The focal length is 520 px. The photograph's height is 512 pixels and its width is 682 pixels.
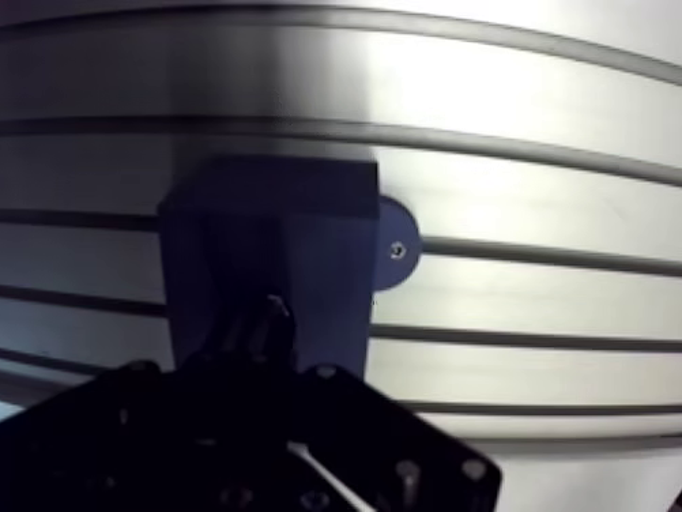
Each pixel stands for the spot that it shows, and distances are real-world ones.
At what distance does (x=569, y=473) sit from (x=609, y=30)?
261mm

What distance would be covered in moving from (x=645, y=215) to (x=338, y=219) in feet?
0.54

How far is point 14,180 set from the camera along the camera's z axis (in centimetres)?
23.7

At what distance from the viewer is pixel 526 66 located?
0.20 metres

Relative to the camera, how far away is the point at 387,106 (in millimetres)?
215

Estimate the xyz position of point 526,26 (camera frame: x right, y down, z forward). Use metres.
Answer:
(0.077, -0.097, 0.195)

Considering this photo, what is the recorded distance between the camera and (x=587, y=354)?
10.44 inches

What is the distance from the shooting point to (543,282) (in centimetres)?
24.7

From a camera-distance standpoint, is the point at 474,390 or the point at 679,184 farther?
the point at 474,390

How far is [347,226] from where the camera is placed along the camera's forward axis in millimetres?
166

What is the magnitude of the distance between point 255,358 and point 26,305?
219 millimetres

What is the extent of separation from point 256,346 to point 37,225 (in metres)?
0.18

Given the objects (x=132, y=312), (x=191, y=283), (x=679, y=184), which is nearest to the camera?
(x=191, y=283)

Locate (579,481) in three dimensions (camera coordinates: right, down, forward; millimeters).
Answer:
(156, 148, 294)

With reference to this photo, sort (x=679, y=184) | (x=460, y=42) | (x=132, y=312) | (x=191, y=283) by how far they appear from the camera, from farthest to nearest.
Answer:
(x=132, y=312), (x=679, y=184), (x=460, y=42), (x=191, y=283)

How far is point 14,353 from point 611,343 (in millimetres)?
374

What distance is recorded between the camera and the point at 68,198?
24.1cm

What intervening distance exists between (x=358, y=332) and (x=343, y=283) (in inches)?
0.78

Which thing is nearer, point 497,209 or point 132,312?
point 497,209

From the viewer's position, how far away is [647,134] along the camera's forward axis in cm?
21.0

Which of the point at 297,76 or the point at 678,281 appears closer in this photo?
the point at 297,76

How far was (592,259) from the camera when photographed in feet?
0.81

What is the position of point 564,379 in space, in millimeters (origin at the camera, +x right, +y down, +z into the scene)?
(127, 70, 272)
